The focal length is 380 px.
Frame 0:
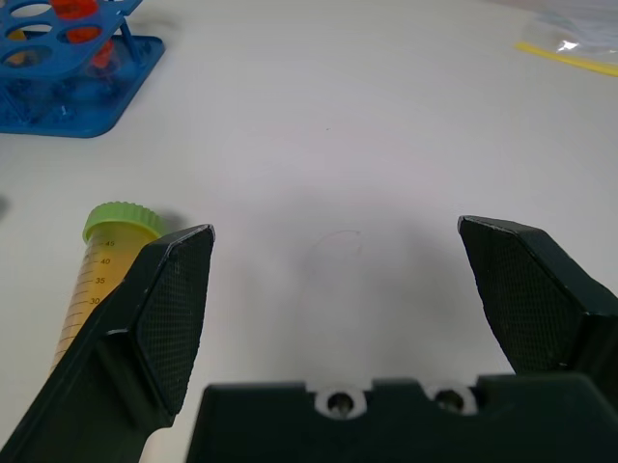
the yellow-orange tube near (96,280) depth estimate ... 15.9cm
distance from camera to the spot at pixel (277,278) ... 17.3cm
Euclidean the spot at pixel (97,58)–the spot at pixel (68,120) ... 4.8cm
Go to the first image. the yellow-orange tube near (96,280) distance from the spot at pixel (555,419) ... 16.3cm
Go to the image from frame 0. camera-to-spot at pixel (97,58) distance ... 25.8cm
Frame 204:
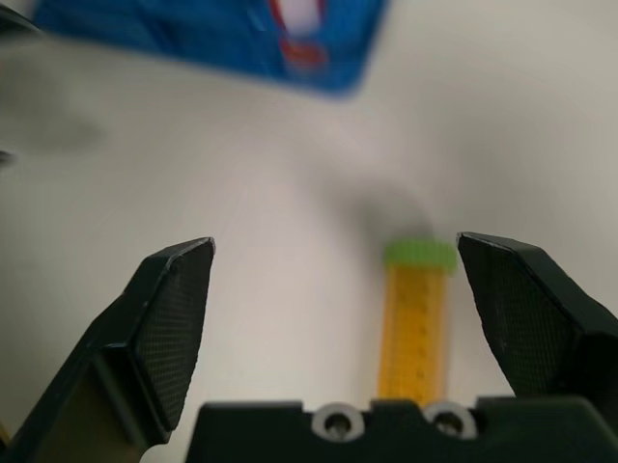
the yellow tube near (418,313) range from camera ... 17.8cm
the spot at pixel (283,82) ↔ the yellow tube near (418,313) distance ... 15.4cm
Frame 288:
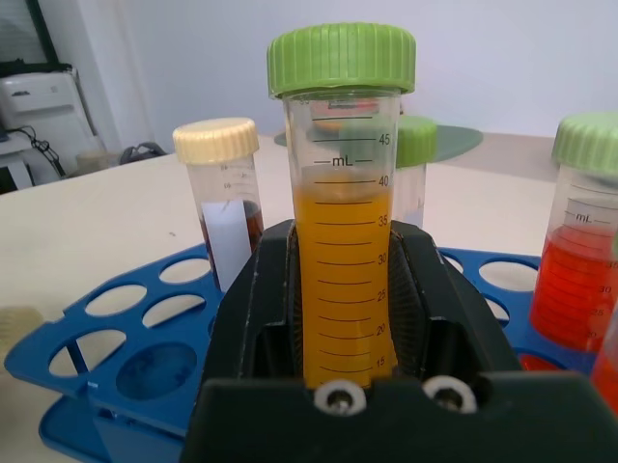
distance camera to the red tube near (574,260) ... 11.9cm
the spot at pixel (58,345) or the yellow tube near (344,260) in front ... the yellow tube near (344,260)
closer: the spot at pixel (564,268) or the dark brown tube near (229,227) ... the spot at pixel (564,268)
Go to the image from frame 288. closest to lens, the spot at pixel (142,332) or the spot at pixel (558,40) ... the spot at pixel (142,332)
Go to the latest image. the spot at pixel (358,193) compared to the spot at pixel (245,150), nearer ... the spot at pixel (358,193)
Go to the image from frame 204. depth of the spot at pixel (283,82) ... 23.1cm
